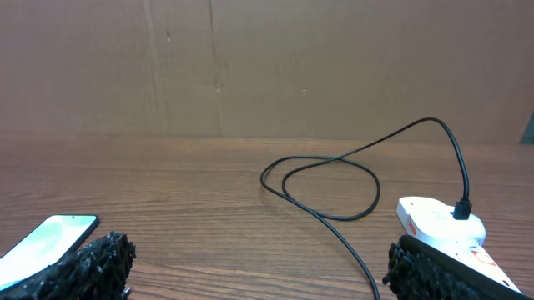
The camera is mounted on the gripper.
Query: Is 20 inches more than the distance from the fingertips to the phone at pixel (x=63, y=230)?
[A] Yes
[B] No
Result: A
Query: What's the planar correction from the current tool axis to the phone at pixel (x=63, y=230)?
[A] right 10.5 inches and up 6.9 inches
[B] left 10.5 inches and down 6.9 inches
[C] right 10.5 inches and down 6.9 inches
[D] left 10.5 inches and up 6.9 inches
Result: B
